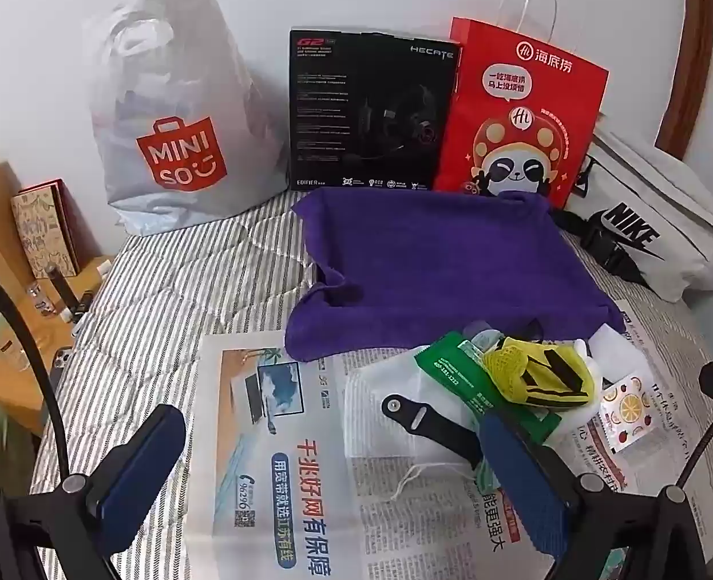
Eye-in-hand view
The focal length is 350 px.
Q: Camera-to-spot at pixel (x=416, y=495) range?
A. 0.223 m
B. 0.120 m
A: A
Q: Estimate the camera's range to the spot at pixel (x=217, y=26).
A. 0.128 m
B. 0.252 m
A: B
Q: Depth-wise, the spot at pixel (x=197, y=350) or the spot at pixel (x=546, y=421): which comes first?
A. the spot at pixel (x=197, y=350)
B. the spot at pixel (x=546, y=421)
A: B
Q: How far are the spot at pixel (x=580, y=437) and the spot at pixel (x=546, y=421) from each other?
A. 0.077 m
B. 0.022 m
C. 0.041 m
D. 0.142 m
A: A
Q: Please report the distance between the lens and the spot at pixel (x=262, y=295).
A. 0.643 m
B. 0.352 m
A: B
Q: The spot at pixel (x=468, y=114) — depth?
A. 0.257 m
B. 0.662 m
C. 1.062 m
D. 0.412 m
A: D
